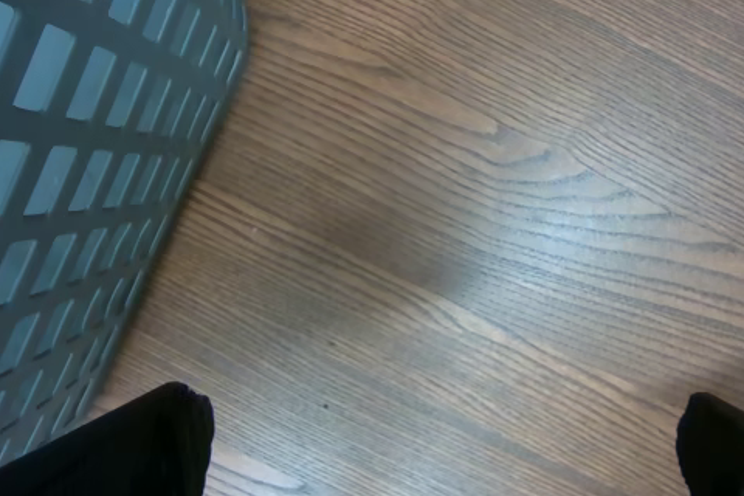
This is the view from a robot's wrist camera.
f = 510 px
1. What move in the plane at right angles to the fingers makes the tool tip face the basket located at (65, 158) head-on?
Left 0.133m; up 0.019m.
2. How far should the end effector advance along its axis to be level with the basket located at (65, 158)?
About 0.101m.
